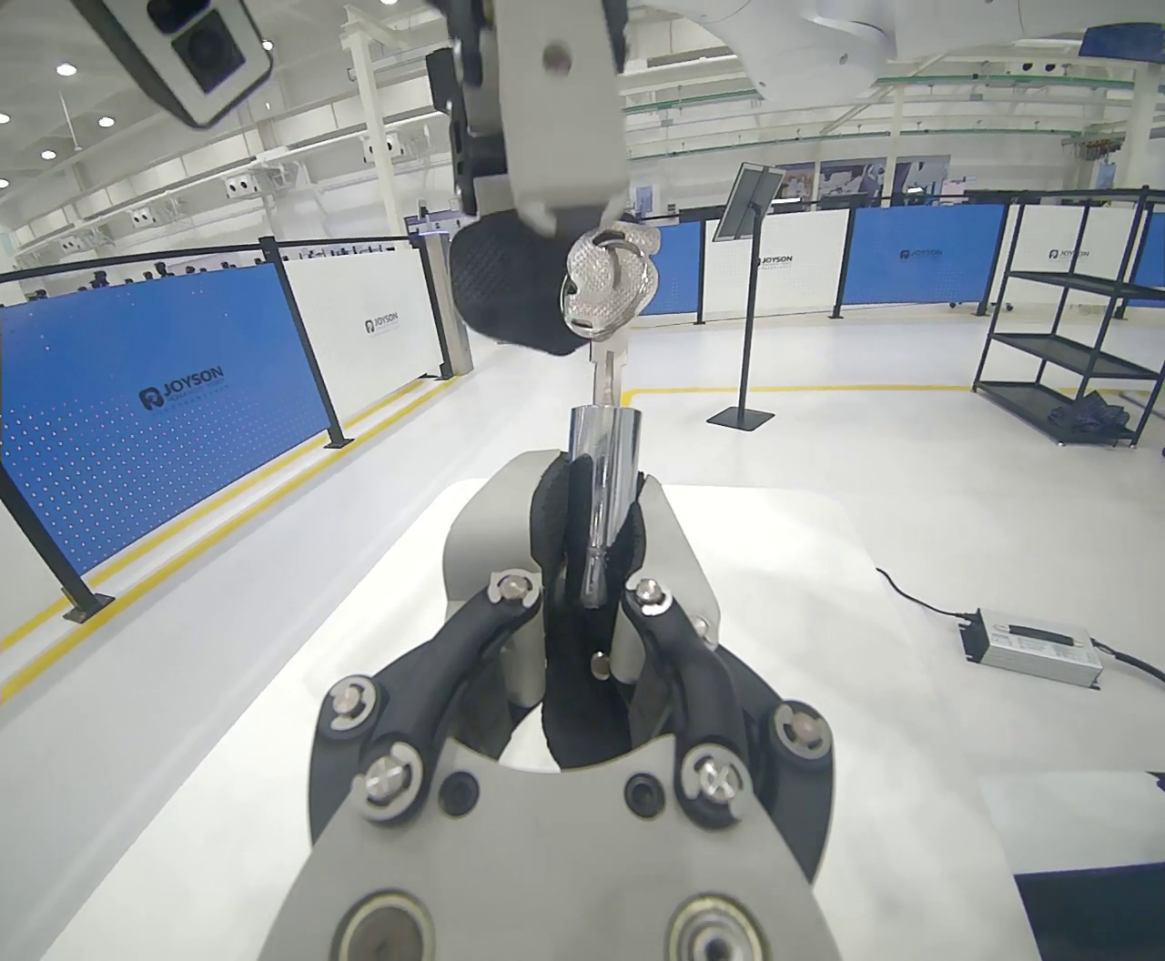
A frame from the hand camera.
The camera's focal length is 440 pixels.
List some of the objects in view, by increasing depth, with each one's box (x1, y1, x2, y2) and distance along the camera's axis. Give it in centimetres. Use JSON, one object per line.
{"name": "blue barrier panel", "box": [0, 265, 327, 572], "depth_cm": 163.7}
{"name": "black sign stand", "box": [707, 164, 784, 431], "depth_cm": 195.1}
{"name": "white barrier panel", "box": [284, 246, 441, 421], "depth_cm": 300.9}
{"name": "blue barrier panel", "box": [844, 205, 1005, 304], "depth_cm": 410.6}
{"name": "white barrier panel", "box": [704, 210, 848, 319], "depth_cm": 436.3}
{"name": "blue barrier panel", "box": [643, 222, 703, 315], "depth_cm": 470.0}

